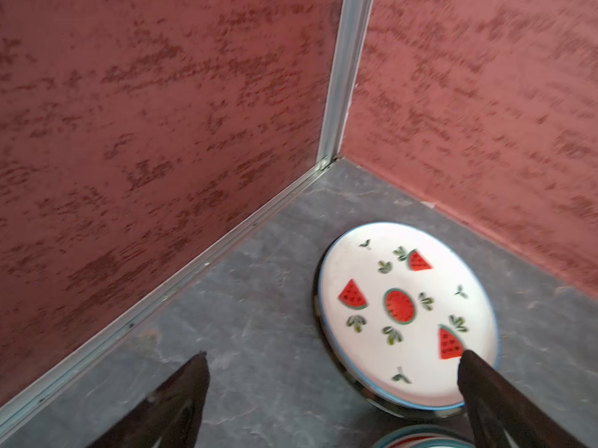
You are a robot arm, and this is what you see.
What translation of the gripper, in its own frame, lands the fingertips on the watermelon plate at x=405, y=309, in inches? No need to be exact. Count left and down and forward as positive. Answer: [-3, 5, 6]
